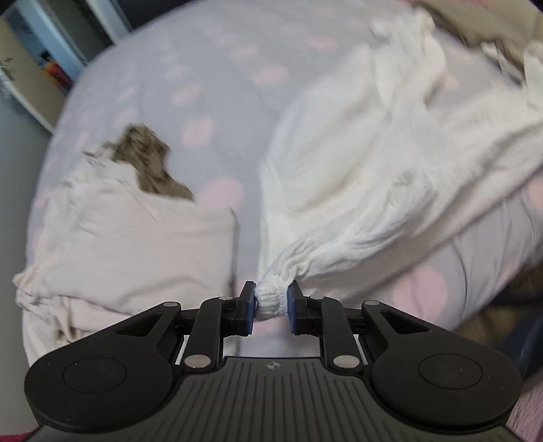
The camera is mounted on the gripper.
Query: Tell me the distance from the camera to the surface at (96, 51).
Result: 241.2 centimetres
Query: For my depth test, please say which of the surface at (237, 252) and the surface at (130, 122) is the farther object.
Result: the surface at (130, 122)
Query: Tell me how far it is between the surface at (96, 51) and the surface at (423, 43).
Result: 427.1 centimetres
